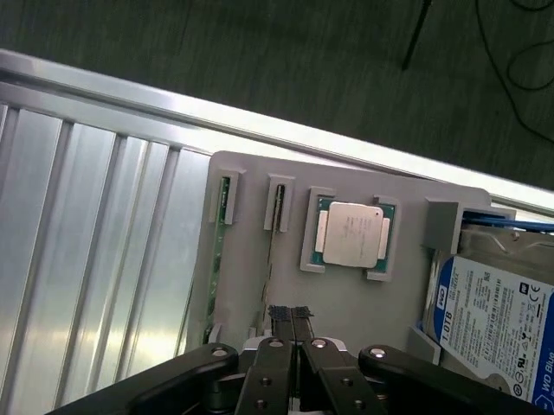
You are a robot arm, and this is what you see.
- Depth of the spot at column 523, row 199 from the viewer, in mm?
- around 258 mm
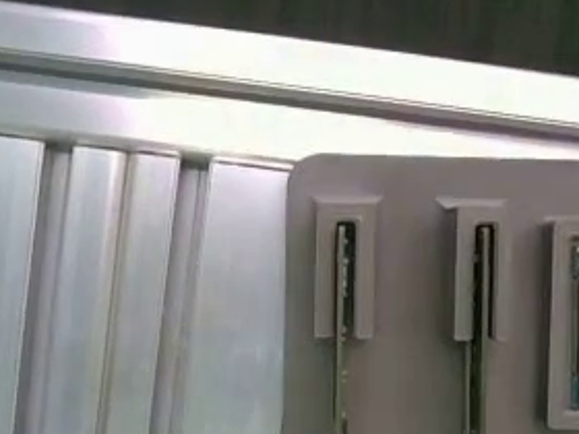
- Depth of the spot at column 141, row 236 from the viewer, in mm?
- around 242 mm
